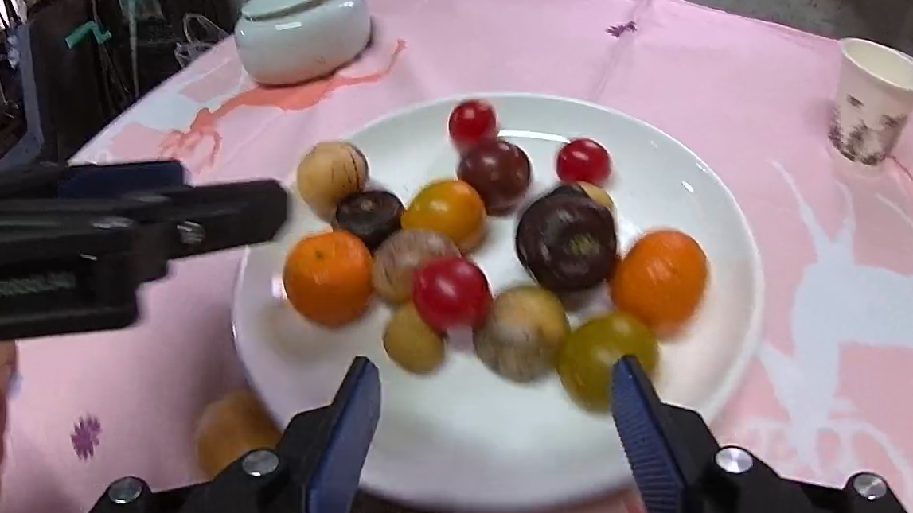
**If I exchange the positions of the paper cup and the red fruit near 449,288, which way does the paper cup travel in this photo, right or left?**
left

**Reading the image from its left edge, does the dark brown fruit near 369,213 come later than the paper cup?**
no

